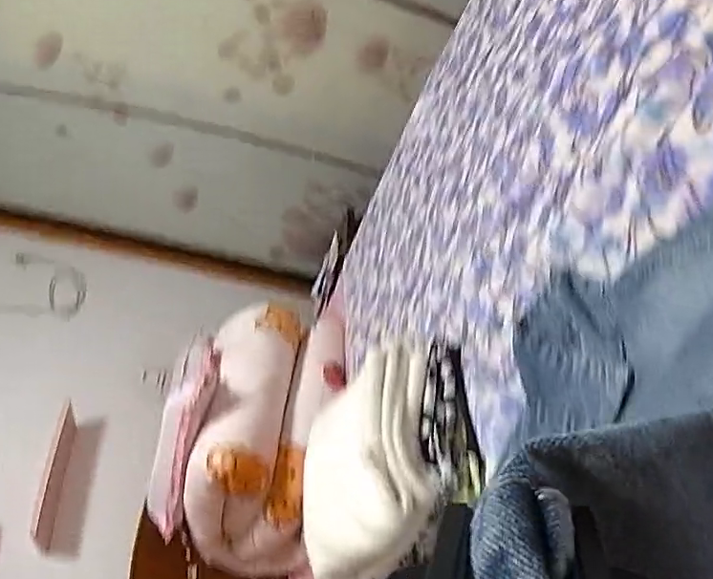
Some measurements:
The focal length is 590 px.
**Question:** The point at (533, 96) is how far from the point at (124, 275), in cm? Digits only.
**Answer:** 216.6

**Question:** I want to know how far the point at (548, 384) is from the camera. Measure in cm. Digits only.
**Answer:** 54.4

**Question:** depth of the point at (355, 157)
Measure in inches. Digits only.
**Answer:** 94.2

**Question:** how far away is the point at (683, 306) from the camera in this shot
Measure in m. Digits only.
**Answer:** 0.393

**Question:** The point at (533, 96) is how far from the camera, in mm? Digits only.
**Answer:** 802

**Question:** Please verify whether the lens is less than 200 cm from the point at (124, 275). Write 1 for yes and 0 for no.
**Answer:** 0

